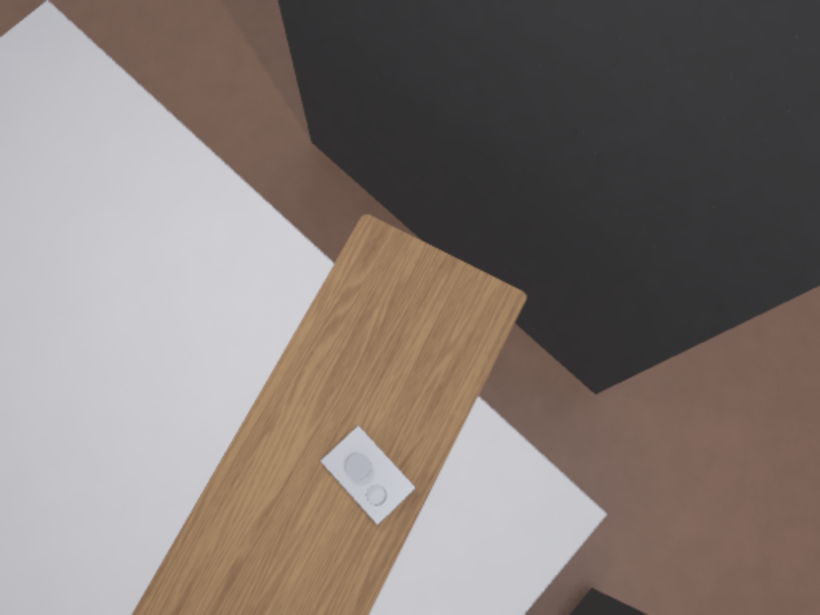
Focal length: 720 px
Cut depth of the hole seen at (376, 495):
9 millimetres
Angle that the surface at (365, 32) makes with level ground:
90 degrees
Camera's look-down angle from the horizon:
76 degrees
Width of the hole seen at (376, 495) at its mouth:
23 millimetres
